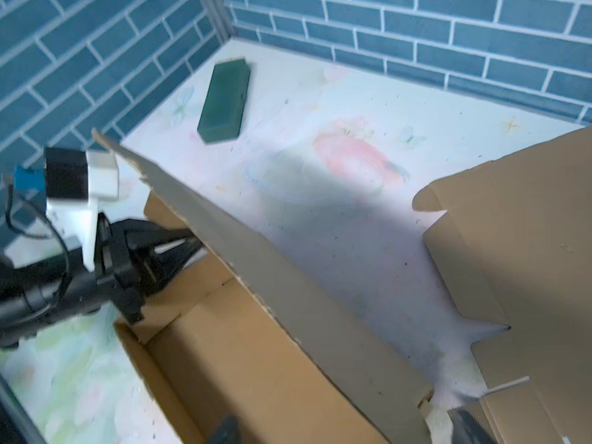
(1) Please say whether the cardboard at (587, 244) lies to the right of the robot's hand.
Solution: yes
(2) If the hand keeps moving straight where it points, how far until the fingertips are level with the cardboard at (587, 244), in mm?
Solution: 268
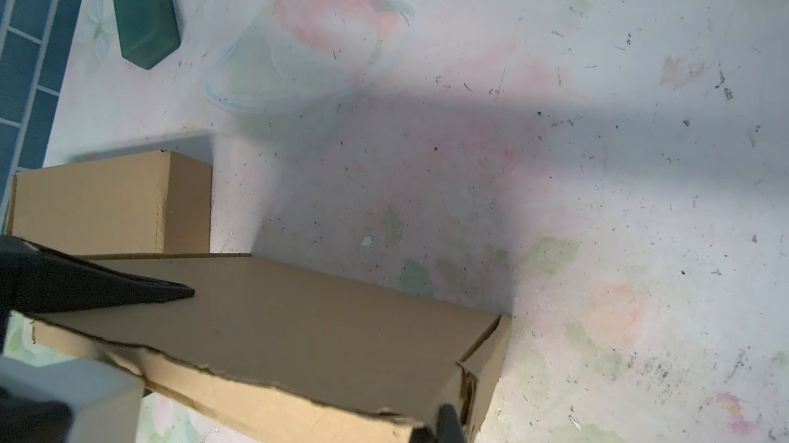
(3) Please say whether the box at (134, 202) lies to the right of the robot's hand.
Solution: no
(4) If the hand keeps moving straight where it points, how far until the fingertips are level with the box at (134, 202), in mm?
Solution: 271
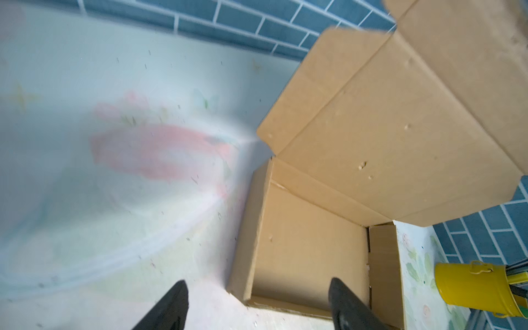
(5) Please say whether the brown cardboard paper box at (393, 128) lies to the right of the robot's hand.
Solution: yes
(6) If the hand keeps moving straight where it points, how far until the fingertips are level with the brown cardboard paper box at (393, 128), in mm?
Solution: 135
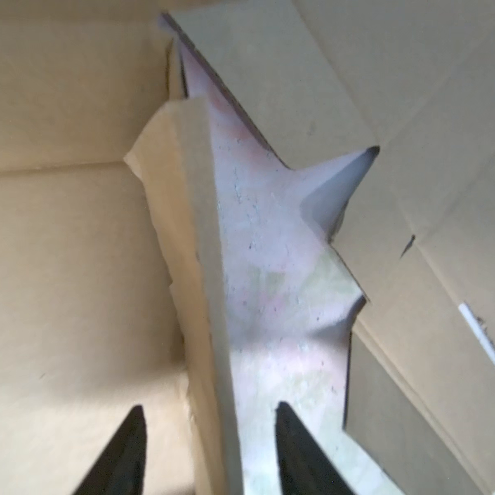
(7) Please say whether the cardboard at (468, 81) lies to the right of the robot's hand.
Solution: yes
(8) If the hand keeps moving straight where it points, how far until the fingertips are level with the cardboard at (468, 81), in mm?
Solution: 103
